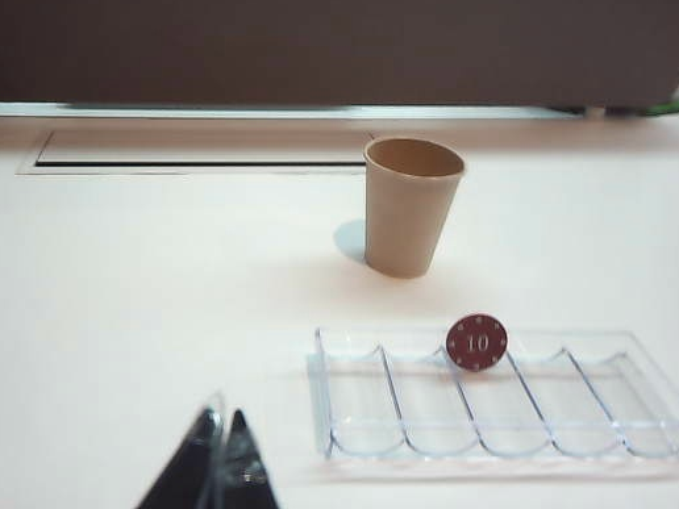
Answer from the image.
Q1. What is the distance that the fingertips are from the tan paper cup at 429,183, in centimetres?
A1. I'd put it at 34.9 centimetres.

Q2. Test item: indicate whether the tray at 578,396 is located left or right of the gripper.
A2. I'm going with right.

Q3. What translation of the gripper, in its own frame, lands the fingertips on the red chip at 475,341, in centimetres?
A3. In the end effector's own frame, reaching the red chip at 475,341 takes a move of 12.8 centimetres to the right, 17.7 centimetres down and 21.4 centimetres forward.

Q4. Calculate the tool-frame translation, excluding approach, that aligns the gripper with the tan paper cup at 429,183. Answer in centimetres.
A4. Go 11.3 centimetres to the right and 11.7 centimetres down.

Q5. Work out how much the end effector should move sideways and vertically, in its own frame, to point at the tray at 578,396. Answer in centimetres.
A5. Aligning the claw with the tray at 578,396 in the gripper frame takes 18.8 centimetres to the right and 20.2 centimetres down.

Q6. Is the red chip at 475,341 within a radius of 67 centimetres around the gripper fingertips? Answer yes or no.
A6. Yes

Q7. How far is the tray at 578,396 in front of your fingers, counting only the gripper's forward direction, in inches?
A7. Estimated 7.6 inches.

